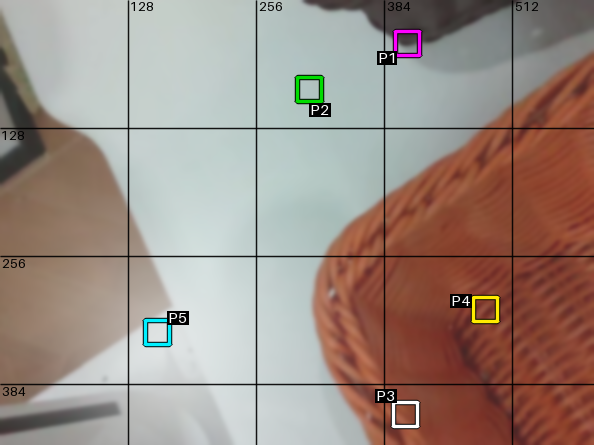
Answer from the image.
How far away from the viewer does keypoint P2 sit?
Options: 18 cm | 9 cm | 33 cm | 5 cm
33 cm
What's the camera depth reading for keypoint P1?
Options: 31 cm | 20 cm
31 cm
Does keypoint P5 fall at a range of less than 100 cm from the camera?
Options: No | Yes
Yes
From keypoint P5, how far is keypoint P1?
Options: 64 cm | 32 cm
64 cm
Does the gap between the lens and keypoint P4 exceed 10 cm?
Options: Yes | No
Yes
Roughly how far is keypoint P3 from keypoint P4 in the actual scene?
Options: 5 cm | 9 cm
9 cm
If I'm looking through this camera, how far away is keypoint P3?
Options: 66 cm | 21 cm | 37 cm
21 cm
